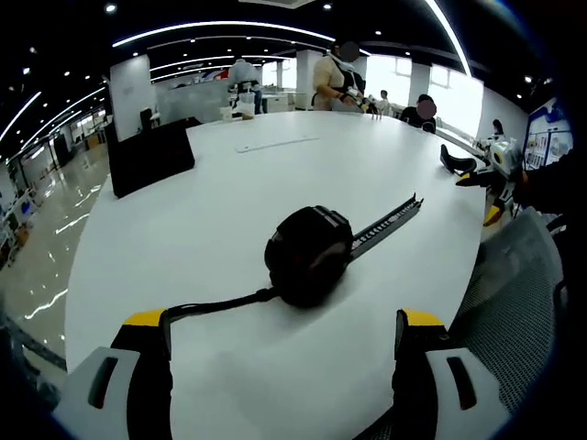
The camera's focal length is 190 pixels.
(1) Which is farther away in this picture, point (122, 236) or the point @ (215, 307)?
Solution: point (122, 236)
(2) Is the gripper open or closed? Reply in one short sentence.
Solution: The gripper is open.
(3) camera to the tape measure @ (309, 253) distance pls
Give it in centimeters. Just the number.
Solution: 14.4
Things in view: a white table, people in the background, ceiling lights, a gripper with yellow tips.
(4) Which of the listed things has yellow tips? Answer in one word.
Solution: Gripper
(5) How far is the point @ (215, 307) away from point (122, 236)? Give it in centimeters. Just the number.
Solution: 23.6
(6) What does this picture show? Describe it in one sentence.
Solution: A wide-angle view from a gripper shows a dark tape measure with its tape partly pulled out on a white table, in a large bright room with people in the background.
